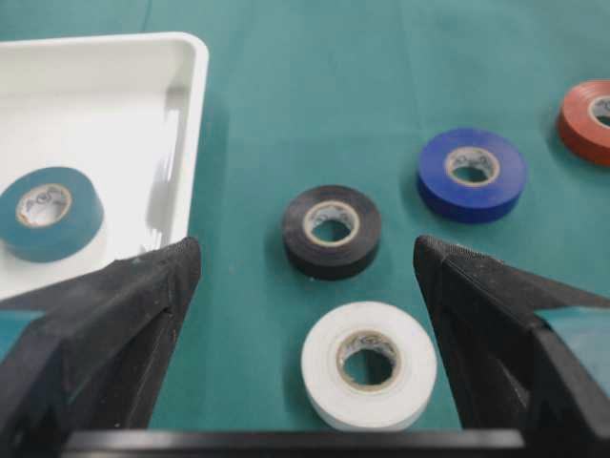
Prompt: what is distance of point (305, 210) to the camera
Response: 41.8 cm.

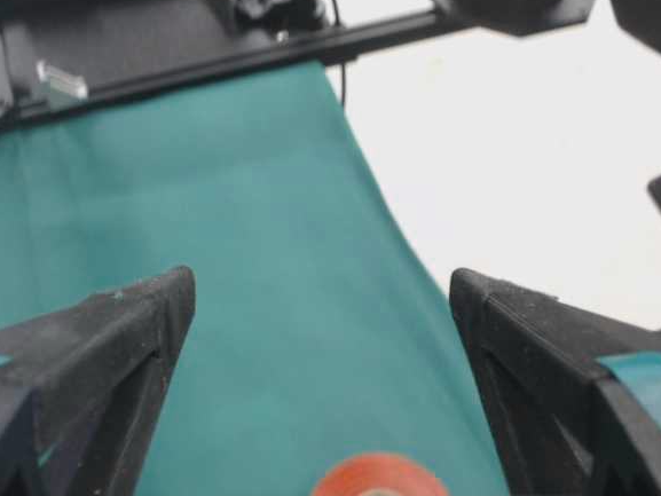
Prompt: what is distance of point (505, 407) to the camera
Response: 13.8 cm.

